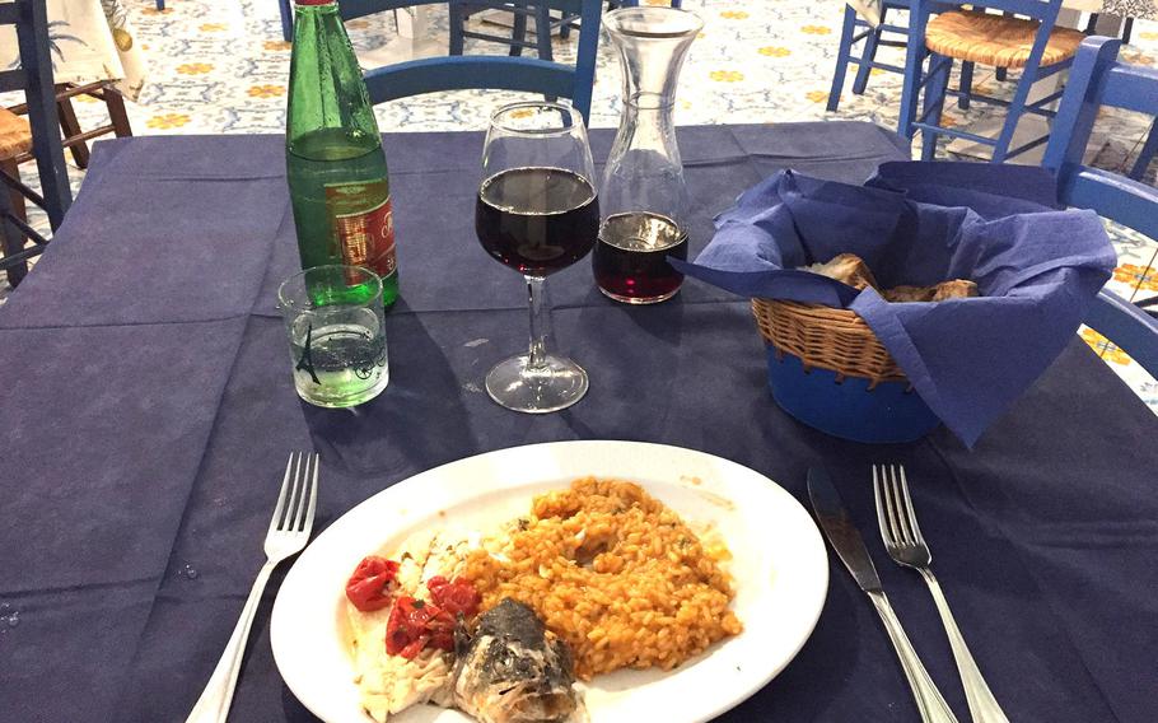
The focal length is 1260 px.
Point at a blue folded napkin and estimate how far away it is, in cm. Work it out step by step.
Position in the image: (928, 250)
Edge pixels: (718, 223), (1088, 303)
Size in the image = sqrt((1088 - 718)**2 + (303 - 223)**2) = 379 px
Real size ~ 25.0 cm
Distance from the camera = focal length * real size / size in the image = 1260 * 25.0 / 379 = 83.1 cm
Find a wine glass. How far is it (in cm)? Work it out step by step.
Position in the image: (536, 234)
Edge pixels: (536, 102), (536, 413)
Size in the image = 413 - 102 = 311 px
Real size ~ 20.2 cm
Distance from the camera = focal length * real size / size in the image = 1260 * 20.2 / 311 = 81.8 cm
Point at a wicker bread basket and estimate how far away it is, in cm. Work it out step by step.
Position in the image: (826, 340)
Edge pixels: (752, 308), (904, 373)
Size in the image = sqrt((904 - 752)**2 + (373 - 308)**2) = 165 px
Real size ~ 10.2 cm
Distance from the camera = focal length * real size / size in the image = 1260 * 10.2 / 165 = 77.9 cm
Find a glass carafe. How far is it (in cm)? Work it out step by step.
Position in the image: (645, 159)
Edge pixels: (635, 302), (653, 7)
Size in the image = sqrt((653 - 635)**2 + (302 - 7)**2) = 296 px
Real size ~ 21.7 cm
Distance from the camera = focal length * real size / size in the image = 1260 * 21.7 / 296 = 92.4 cm
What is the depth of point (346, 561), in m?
0.71
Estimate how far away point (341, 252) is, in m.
0.89
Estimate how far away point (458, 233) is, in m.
1.05
